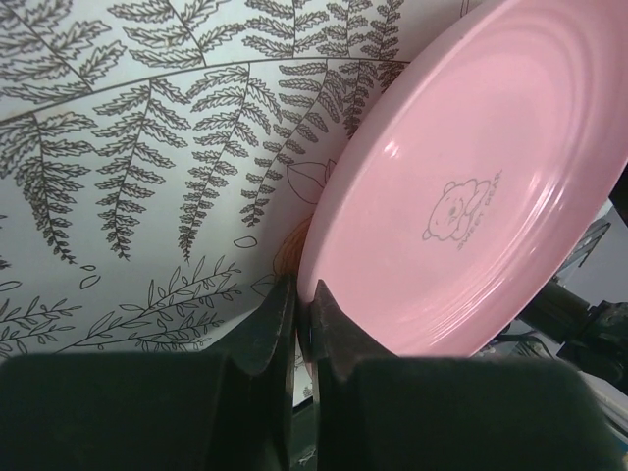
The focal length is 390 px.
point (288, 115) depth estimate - 0.109 m
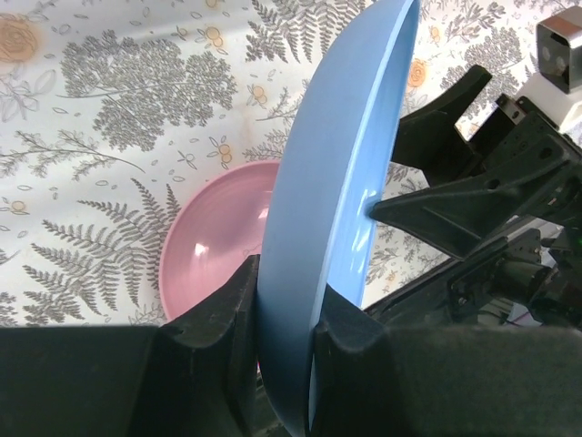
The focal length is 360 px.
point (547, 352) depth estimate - 0.032 m
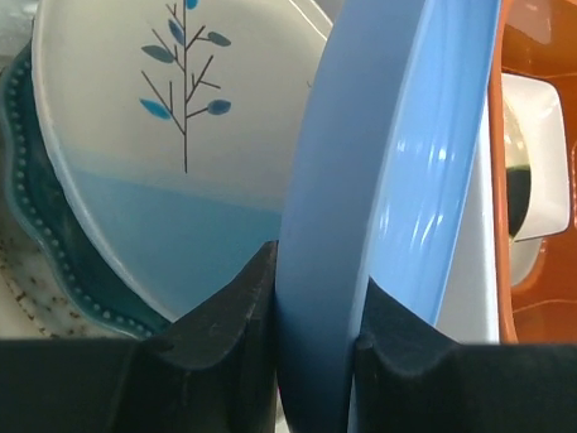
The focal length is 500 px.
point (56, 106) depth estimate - 0.154 m
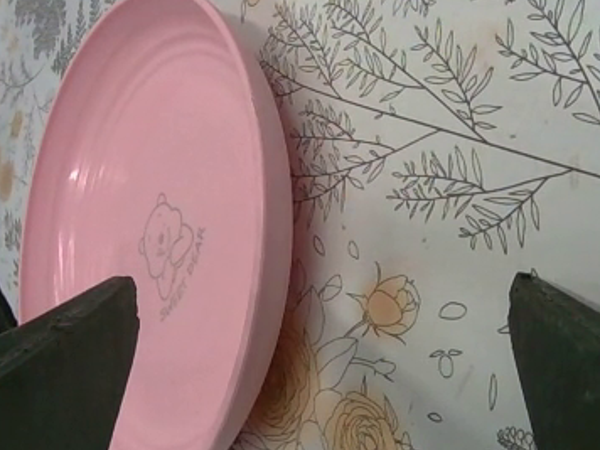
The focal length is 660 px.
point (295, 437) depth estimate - 0.208 m
